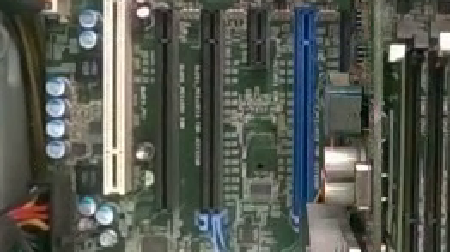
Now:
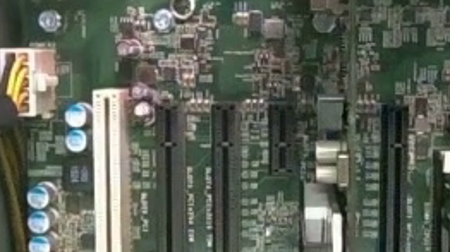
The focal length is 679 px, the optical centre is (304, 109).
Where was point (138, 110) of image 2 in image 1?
[140, 13]
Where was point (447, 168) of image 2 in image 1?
[392, 58]
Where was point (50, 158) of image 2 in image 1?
[65, 57]
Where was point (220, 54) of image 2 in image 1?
out of view
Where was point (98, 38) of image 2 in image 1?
out of view
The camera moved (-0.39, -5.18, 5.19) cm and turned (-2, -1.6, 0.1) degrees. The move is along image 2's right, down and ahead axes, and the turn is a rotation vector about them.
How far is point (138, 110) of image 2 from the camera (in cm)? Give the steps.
In image 1: (140, 13)
Lens distortion: small
Without the rotation = (140, 13) rotated by (2, 1.6, -0.1) degrees = (159, -10)
Shift in y = -10 - 110 = -120 px
Pixels from centre = -10 - 109 = -119 px
Depth = (focal length * move down - pixels from centre * move ahead) / shift = (679 * (-5.18) - (-119) * 5.19) / (-120) = (-3517.22 - (-617.61)) / (-120) = -2899.61 / (-120) = 24.2 cm
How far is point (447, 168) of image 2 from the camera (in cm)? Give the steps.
In image 1: (392, 58)
Lens distortion: small
Without the rotation = (392, 58) rotated by (2, 1.6, -0.1) degrees = (412, 34)
Shift in y = 34 - 168 = -134 px
Pixels from centre = 34 - 109 = -75 px
Depth = (focal length * move down - pixels from centre * move ahead) / shift = (679 * (-5.18) - (-75) * 5.19) / (-134) = (-3517.22 - (-389.25)) / (-134) = -3127.97 / (-134) = 23.3 cm
